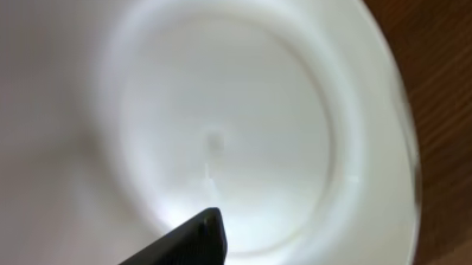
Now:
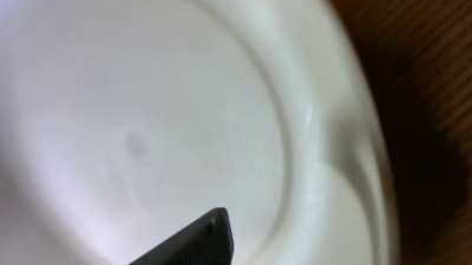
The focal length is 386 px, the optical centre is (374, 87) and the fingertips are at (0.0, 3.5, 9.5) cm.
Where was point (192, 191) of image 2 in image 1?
[252, 182]
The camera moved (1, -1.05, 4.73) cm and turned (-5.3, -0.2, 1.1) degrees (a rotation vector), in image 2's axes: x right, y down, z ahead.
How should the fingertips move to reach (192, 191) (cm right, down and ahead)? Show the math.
Match in image 1: (252, 182)
Lens distortion: small
Without the rotation = (252, 182) rotated by (5.3, 0.2, -1.1) degrees = (257, 147)
Shift in x = 257 - 192 = 65 px
Pixels from centre = 257 - 374 = -117 px
Depth = (focal length * move right - pixels from centre * move ahead) / shift = (386 * 1 - (-117) * 4.73) / 65 = (386 - (-553.41)) / 65 = 939.41 / 65 = 14.5 cm
Right of the camera = (x - centre x) * depth / focal length = (192 - 374) * 14.5 / 386 = -6.8 cm
Down from the camera = (y - centre y) * depth / focal length = (191 - 87) * 14.5 / 386 = 3.9 cm
From the fingertips = (right, down, depth) - fingertips = (-6.8, 3.9, 14.5) - (0.0, 3.5, 9.5) = (-6.8, 0.4, 5.0) cm
Is that point where the fingertips would close? no
